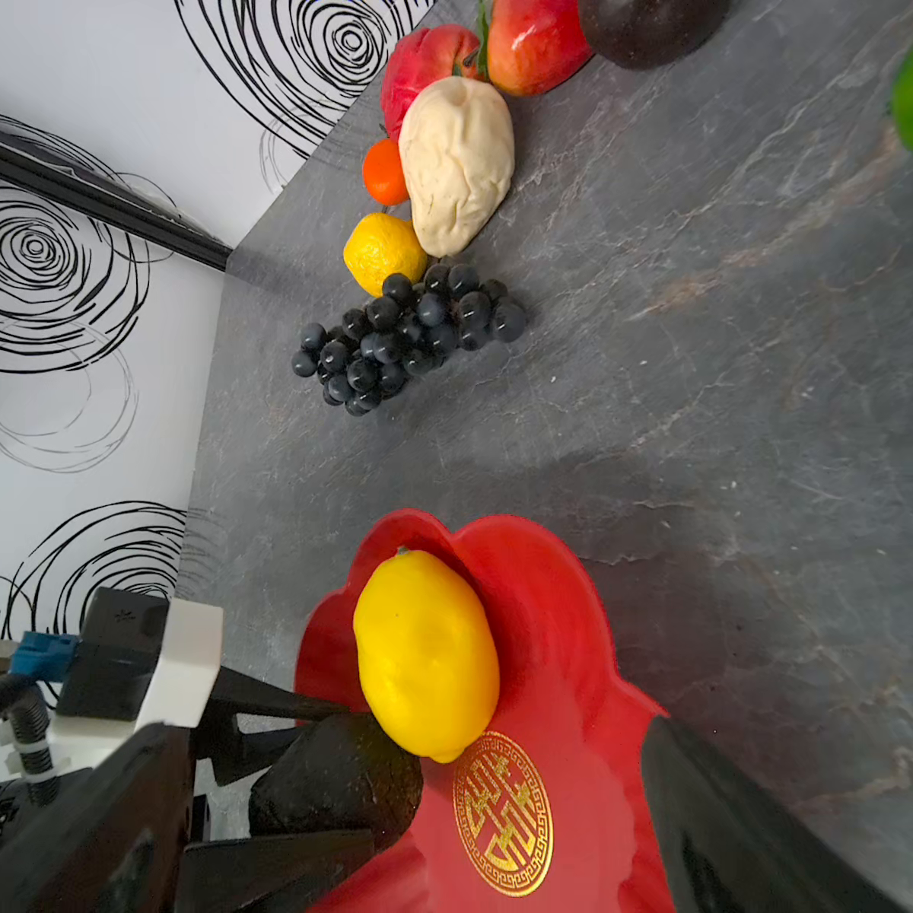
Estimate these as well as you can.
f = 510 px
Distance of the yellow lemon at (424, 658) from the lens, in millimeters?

Roughly 206mm from the viewpoint.

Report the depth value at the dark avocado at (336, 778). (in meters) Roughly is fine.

0.22m.

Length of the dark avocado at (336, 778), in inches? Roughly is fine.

3in.

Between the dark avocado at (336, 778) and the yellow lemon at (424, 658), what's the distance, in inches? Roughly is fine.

3in

